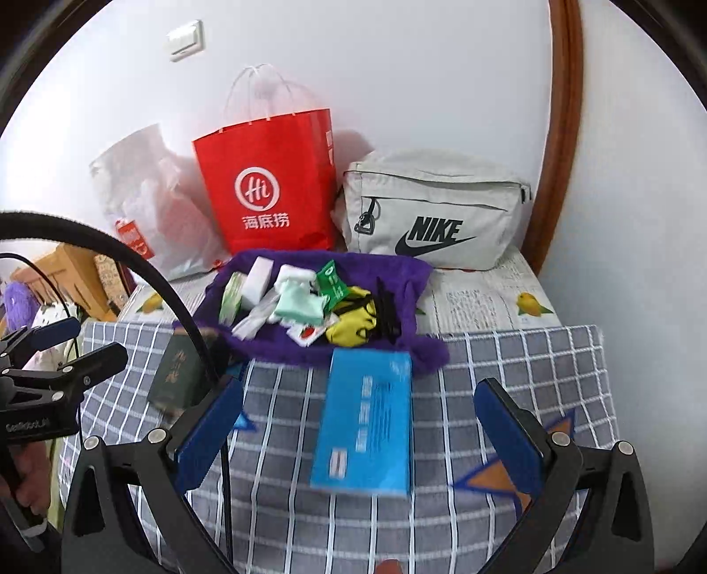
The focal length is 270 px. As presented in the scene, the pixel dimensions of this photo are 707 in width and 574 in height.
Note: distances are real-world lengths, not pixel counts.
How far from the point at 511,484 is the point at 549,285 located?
0.55 meters

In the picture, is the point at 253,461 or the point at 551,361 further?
the point at 551,361

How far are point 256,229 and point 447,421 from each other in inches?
17.66

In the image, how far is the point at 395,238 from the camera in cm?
44.9

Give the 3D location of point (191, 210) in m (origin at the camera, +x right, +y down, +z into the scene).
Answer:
(-0.326, -0.158, 0.466)

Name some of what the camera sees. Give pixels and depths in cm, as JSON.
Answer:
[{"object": "light blue rectangular pack", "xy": [367, 424], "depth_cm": 22.9}, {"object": "fuzzy purple cloth", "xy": [416, 283], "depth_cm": 40.7}, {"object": "white grid", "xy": [509, 376], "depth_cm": 30.3}, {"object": "black logo", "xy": [434, 216], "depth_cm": 42.9}, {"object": "mint-green folded cloth", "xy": [301, 305], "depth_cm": 37.5}]

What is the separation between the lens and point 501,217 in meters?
0.43

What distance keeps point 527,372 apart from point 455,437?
13.7 cm

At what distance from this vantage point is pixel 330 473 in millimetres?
197

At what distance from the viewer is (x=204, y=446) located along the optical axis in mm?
67

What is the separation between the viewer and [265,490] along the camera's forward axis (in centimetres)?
22.2

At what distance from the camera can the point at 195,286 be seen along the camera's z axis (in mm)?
494

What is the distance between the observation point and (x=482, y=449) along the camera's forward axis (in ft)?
0.80

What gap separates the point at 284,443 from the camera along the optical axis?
0.885 ft

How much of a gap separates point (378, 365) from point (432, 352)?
0.09 m

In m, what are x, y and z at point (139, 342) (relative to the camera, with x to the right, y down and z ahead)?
(-0.385, 0.094, 0.370)

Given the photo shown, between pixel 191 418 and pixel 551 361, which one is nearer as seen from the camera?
pixel 191 418

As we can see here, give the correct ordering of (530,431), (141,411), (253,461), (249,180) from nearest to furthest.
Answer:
(530,431) → (253,461) → (141,411) → (249,180)
